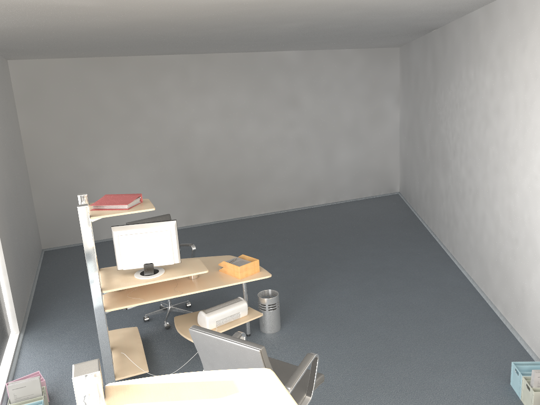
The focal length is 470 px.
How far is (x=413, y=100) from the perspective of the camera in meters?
8.28

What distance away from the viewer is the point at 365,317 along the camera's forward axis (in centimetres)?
474

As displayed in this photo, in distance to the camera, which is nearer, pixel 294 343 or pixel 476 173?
pixel 294 343

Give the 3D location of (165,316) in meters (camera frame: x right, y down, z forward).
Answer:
(-1.13, 1.23, 5.06)

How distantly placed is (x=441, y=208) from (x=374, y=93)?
11.6 feet

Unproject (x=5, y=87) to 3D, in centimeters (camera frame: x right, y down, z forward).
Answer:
(-357, -155, 631)

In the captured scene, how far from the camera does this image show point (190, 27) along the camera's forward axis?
485 cm

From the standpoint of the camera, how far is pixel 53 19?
12.8 ft

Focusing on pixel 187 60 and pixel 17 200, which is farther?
pixel 187 60

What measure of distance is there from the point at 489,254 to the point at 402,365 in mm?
1729

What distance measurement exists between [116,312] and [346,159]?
18.7 feet

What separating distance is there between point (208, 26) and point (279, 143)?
4.06 m

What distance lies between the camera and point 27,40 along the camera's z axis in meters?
5.04

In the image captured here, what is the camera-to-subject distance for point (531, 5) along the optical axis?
3.71 metres

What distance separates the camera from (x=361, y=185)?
9.65 metres

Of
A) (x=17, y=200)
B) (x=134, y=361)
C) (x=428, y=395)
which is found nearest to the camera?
(x=428, y=395)

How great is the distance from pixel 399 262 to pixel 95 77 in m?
5.42

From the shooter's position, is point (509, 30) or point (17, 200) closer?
point (509, 30)

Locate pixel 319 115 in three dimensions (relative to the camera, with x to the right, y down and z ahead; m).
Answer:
(0.96, -1.67, 9.01)

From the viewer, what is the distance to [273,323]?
14.9 feet

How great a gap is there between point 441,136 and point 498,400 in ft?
13.0

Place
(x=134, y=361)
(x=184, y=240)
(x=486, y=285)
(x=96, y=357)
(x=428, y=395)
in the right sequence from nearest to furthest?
(x=428, y=395), (x=134, y=361), (x=96, y=357), (x=486, y=285), (x=184, y=240)

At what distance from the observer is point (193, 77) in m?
7.99
